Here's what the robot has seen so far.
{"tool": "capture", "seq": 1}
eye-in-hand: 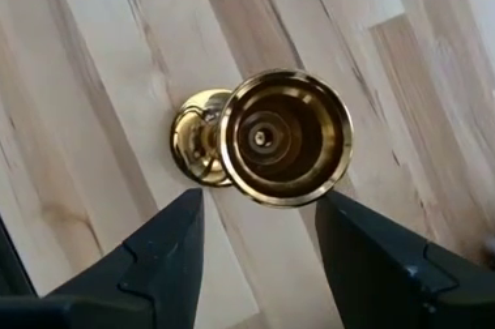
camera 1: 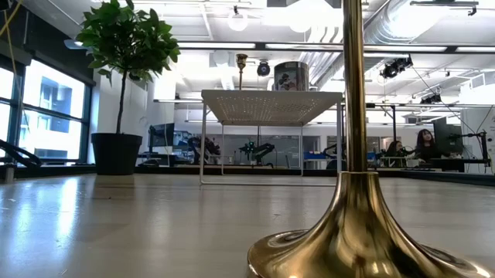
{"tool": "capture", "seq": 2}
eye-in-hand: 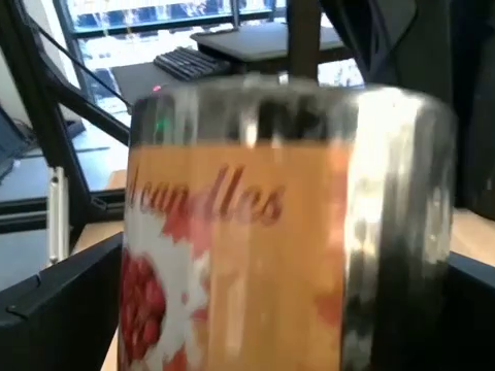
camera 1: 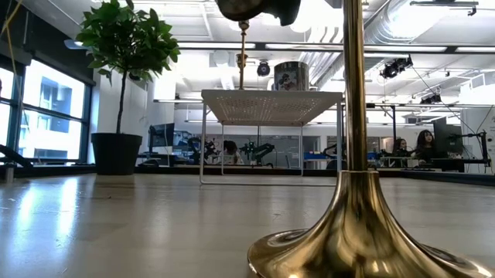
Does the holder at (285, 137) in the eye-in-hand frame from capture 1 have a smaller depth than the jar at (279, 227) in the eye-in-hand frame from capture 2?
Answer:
No.
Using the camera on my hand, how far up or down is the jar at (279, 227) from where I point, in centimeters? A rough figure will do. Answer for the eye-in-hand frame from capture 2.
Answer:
up 3
